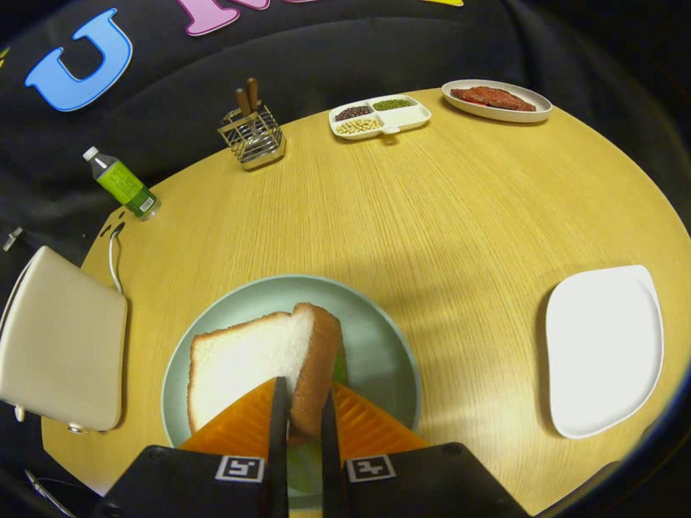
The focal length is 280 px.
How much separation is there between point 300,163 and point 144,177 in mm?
493

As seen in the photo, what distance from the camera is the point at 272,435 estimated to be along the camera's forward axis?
0.082 metres

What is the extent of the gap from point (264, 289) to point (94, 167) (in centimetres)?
47.2

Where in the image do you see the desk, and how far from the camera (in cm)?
(436, 213), 25.7 cm

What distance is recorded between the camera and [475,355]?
16.8 centimetres

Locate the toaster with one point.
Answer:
(60, 341)

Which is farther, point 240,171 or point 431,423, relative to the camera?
point 240,171

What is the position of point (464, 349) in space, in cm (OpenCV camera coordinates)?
(8.5, 7.0, 17.3)

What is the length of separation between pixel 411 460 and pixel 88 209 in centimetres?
100.9

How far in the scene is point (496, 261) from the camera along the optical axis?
20.8 centimetres

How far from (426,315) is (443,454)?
13.8 centimetres

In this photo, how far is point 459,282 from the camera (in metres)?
0.207

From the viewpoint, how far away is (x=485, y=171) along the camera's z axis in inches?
10.87

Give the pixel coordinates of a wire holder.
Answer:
(253, 138)

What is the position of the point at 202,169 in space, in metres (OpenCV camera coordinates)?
(-0.291, -0.222, 0.503)

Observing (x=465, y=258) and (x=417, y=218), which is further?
(x=417, y=218)

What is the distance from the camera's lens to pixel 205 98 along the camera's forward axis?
17.71 inches

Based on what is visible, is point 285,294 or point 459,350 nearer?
point 459,350

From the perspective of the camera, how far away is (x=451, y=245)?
0.757ft

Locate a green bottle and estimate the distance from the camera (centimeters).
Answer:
(122, 183), 38.8 centimeters

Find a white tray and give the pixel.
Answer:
(602, 346)

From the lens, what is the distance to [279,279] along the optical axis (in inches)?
8.56

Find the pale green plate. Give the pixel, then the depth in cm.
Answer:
[389, 358], 17.8 cm
